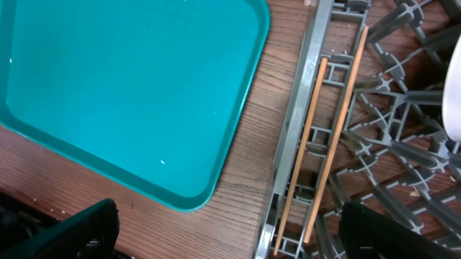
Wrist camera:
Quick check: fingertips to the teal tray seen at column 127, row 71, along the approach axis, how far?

about 10 inches

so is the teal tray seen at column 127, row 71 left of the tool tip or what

yes

